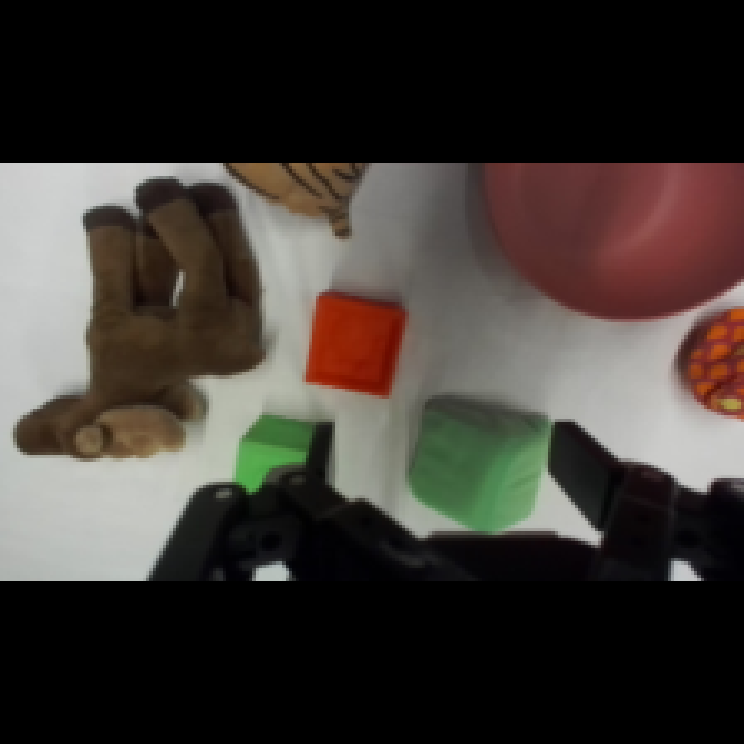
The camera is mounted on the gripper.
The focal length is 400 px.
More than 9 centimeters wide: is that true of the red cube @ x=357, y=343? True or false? False.
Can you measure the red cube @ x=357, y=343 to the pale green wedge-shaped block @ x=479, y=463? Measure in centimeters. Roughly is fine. 12
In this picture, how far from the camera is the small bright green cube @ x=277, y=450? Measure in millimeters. 267
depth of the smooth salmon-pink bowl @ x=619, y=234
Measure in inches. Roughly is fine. 11
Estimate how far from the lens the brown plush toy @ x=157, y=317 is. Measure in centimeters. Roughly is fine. 26
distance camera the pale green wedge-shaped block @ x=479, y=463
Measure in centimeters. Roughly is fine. 28
